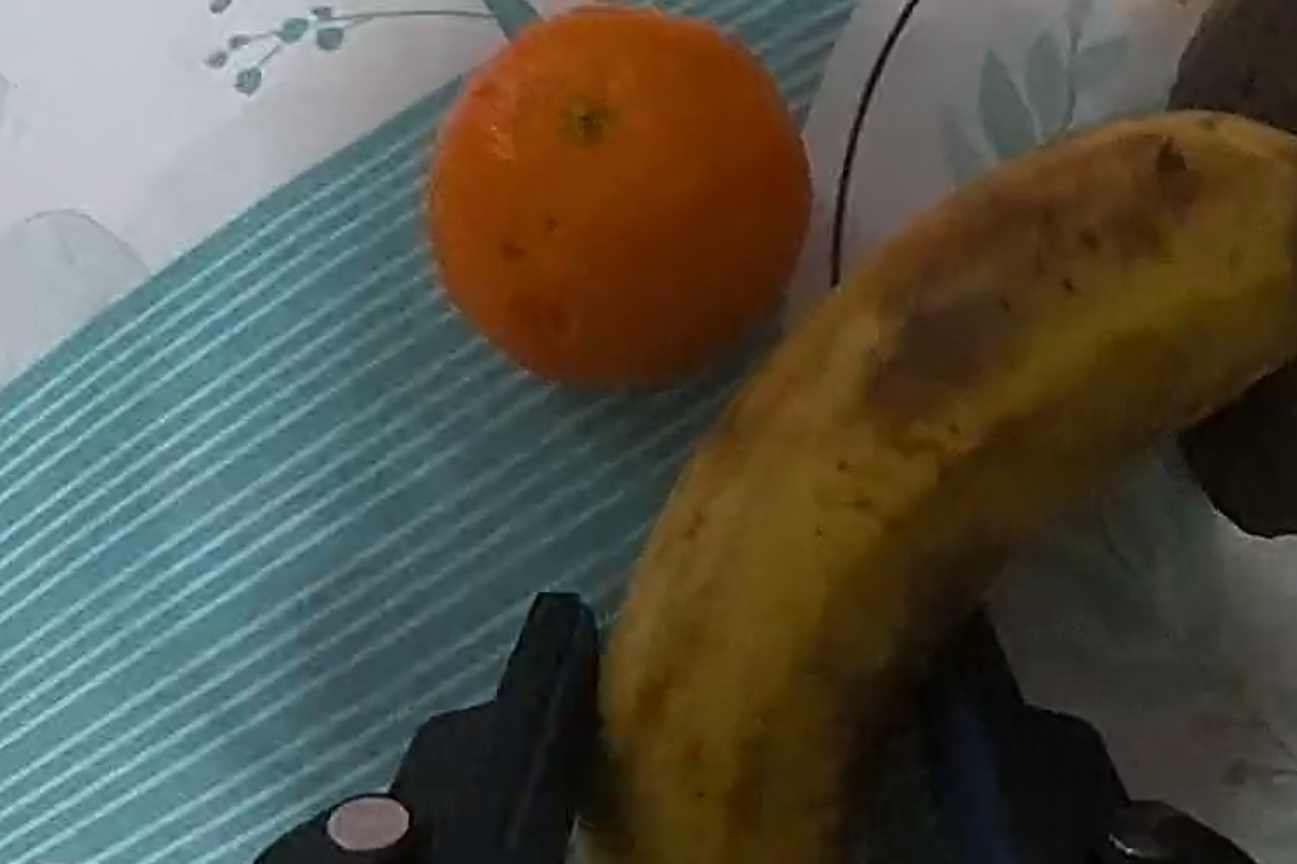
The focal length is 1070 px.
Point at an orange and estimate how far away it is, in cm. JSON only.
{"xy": [617, 175], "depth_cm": 11.0}
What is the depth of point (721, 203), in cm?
11.4
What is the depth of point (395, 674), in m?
0.128
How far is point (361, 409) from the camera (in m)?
0.138
